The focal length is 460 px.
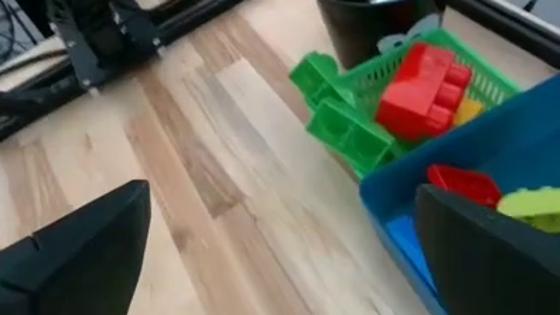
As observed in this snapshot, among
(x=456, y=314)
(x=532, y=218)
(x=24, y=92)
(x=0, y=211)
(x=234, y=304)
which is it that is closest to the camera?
(x=456, y=314)

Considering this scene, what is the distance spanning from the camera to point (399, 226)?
0.378 metres

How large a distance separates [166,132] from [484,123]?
336mm

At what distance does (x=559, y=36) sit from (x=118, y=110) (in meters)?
0.499

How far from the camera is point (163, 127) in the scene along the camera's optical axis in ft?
1.769

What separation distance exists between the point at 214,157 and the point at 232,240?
10.3cm

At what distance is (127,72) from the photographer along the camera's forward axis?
0.615 meters

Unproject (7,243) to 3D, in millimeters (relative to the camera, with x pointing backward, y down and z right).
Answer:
(-492, 96, -303)

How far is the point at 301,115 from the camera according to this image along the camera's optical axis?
0.502 m

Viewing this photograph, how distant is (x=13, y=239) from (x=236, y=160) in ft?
0.873

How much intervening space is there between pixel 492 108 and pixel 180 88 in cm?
35.7

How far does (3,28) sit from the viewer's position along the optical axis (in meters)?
2.206

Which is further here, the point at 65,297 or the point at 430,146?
the point at 430,146

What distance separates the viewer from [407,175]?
37.8 centimetres

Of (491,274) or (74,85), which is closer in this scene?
(491,274)

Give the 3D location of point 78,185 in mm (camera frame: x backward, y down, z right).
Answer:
(-518, 33, -234)

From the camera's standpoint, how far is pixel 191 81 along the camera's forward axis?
1.891 feet

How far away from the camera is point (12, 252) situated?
0.066 meters

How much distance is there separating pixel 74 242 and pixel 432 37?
0.438m

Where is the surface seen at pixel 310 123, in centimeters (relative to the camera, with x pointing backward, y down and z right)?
(-38.1, -2.9, 2.4)

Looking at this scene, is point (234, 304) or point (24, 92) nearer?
point (234, 304)

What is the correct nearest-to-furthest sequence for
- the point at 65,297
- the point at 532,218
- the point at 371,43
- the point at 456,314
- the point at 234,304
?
the point at 65,297, the point at 456,314, the point at 532,218, the point at 234,304, the point at 371,43

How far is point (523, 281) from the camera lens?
0.251 ft
